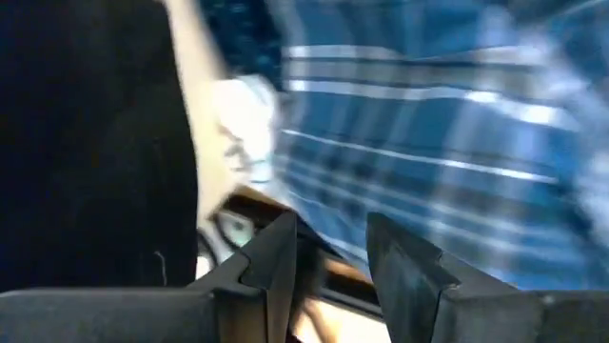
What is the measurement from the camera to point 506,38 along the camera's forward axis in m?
0.117

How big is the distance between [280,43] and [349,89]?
0.176ft

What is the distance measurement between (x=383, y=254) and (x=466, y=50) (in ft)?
0.287

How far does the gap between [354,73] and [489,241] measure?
0.311 ft

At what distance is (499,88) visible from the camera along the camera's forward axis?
0.117 meters

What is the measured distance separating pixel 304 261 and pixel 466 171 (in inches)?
5.26

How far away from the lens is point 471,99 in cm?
11.7

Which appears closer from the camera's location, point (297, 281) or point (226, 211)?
point (297, 281)

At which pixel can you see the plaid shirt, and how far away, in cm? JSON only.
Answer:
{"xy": [457, 124], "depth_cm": 11.7}

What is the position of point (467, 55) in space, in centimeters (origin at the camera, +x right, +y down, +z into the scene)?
(6.3, -4.6, 11.9)

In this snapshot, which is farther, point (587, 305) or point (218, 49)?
point (218, 49)

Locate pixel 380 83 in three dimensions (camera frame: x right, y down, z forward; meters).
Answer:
(0.034, -0.042, 0.141)

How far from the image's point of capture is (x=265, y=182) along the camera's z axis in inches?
9.76

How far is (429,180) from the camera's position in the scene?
0.410ft

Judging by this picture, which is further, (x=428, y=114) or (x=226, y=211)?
(x=226, y=211)

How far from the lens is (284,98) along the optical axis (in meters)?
0.183

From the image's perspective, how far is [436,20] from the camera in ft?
0.399

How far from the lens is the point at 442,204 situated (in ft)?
0.406
